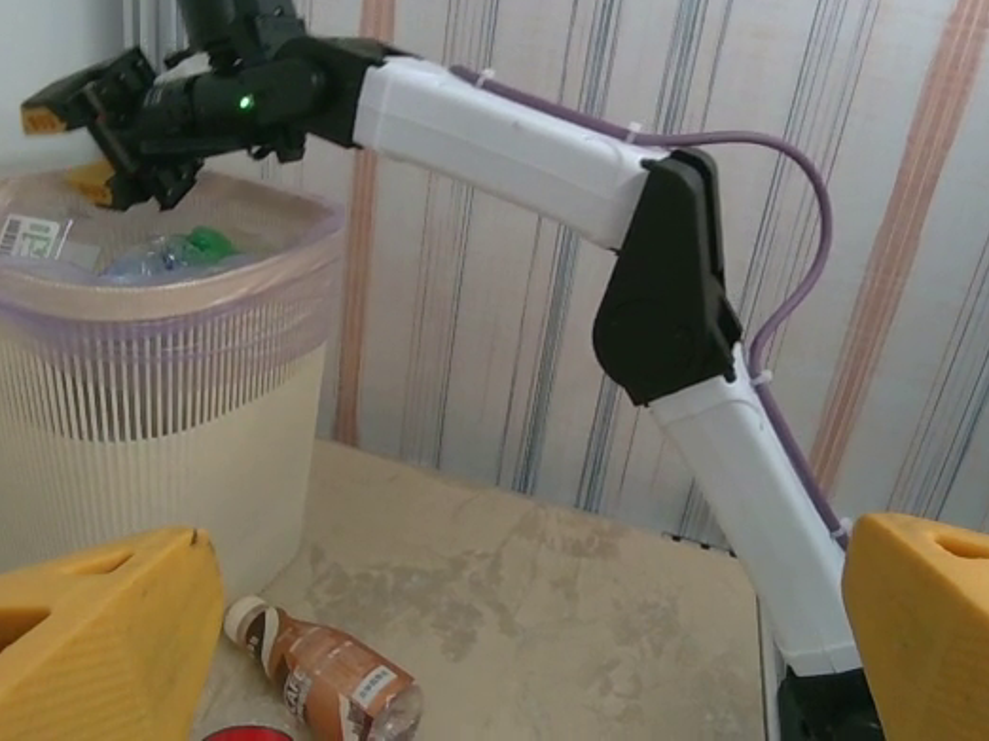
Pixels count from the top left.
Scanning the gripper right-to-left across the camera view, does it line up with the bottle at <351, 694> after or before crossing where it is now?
After
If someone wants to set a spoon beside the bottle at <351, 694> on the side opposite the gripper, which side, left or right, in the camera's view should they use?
Left
